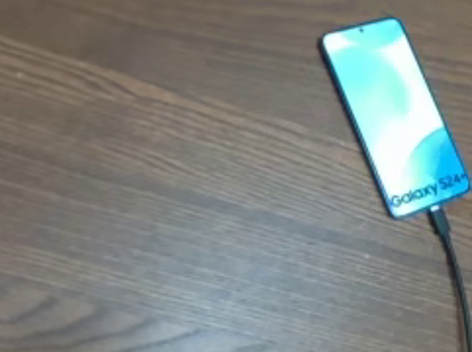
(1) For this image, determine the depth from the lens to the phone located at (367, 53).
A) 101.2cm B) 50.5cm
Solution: B)
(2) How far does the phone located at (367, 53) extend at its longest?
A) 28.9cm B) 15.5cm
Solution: B)
